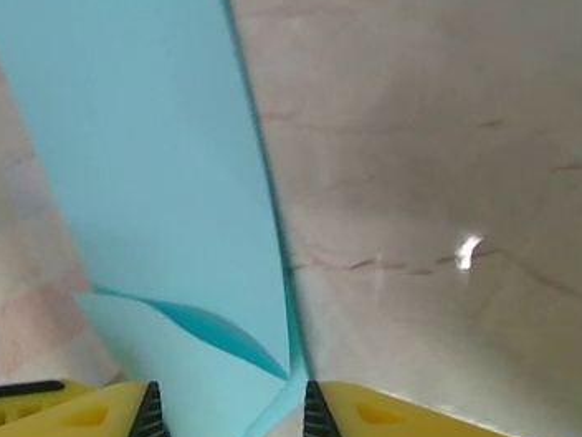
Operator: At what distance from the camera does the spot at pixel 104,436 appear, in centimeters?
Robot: 7.3cm
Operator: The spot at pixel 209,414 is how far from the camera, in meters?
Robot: 0.171m
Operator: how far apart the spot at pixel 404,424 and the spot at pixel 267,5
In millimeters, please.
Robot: 61mm
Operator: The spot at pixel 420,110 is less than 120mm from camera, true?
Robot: Yep
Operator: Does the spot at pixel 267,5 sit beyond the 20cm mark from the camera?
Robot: Nope
